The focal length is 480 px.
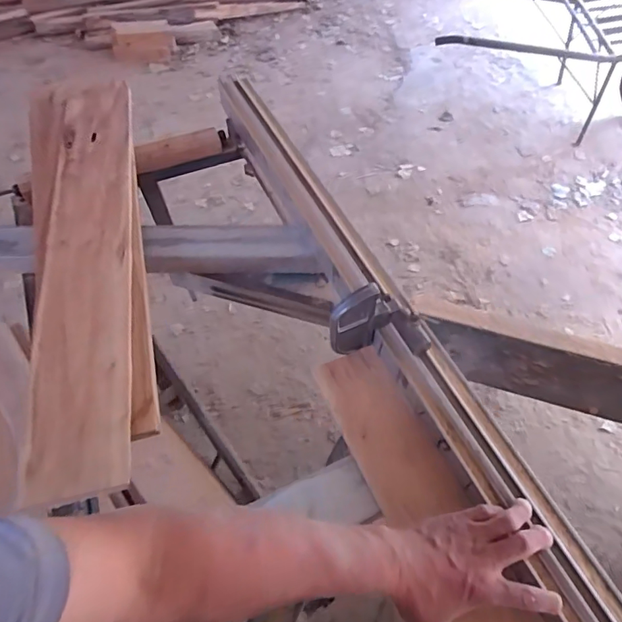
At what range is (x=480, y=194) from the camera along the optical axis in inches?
84.42

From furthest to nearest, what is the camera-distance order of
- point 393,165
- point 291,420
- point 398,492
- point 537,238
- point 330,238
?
point 393,165
point 537,238
point 291,420
point 330,238
point 398,492

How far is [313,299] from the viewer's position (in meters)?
0.828

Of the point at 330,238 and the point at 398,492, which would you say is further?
the point at 330,238

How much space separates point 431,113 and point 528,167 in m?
0.635

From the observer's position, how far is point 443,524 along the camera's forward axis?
487 millimetres

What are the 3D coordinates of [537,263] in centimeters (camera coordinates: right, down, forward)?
(95.3, -20.1, 198.5)

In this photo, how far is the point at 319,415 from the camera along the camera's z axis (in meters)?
1.534

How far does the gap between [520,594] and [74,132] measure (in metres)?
1.023

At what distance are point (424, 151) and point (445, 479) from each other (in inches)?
79.83

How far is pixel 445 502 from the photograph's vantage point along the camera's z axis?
543 millimetres

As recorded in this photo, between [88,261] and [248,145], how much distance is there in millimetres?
442

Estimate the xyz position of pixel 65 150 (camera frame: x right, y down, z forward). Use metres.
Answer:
(-0.464, -0.304, 0.906)

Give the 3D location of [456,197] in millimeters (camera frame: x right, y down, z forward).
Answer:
(664, -517, 2144)

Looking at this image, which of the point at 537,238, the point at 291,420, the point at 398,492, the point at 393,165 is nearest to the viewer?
the point at 398,492

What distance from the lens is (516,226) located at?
80.71 inches

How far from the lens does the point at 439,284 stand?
1.853 m

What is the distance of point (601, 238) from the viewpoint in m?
1.975

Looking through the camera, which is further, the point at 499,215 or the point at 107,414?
the point at 499,215

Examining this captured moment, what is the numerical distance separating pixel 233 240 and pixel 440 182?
1.630 m

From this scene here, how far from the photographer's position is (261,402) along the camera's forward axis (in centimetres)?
157.1

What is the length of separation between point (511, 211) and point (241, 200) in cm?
120.2

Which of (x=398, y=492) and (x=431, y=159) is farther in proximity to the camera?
(x=431, y=159)
